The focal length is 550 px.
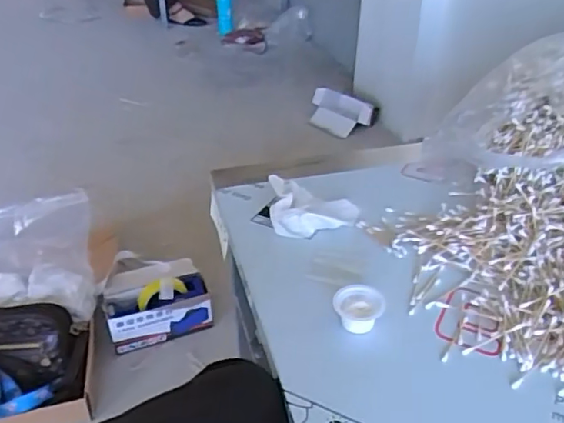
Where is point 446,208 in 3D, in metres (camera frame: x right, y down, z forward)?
(0.223, -0.004, 0.734)

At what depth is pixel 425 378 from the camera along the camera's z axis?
1.751 feet

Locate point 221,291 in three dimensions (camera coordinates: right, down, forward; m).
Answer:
(-0.143, 0.191, 1.311)

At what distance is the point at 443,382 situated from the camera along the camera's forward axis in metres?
0.529

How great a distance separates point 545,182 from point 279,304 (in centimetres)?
39.1

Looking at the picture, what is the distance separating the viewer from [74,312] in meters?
1.081

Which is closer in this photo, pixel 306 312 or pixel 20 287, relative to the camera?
pixel 306 312

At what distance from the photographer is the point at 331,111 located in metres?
2.062

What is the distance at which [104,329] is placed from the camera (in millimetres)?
1118

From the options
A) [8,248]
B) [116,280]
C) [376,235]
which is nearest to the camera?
[376,235]

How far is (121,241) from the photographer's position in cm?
144.0

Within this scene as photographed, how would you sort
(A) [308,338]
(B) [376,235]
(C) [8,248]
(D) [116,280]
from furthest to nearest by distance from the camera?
(D) [116,280] > (C) [8,248] > (B) [376,235] > (A) [308,338]

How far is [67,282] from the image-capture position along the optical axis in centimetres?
108.9

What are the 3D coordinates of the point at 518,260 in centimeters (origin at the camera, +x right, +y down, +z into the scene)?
(28.4, 5.9, 64.7)

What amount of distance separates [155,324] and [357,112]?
45.13 inches

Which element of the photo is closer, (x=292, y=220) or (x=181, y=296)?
(x=292, y=220)

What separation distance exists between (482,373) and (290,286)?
233 mm

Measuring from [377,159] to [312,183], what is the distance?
0.141 metres

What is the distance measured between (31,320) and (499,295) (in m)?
0.812

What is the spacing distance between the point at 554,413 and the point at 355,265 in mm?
267

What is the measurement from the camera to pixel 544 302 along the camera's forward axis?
58.7 cm

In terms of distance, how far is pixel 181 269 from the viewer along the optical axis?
1.233 metres
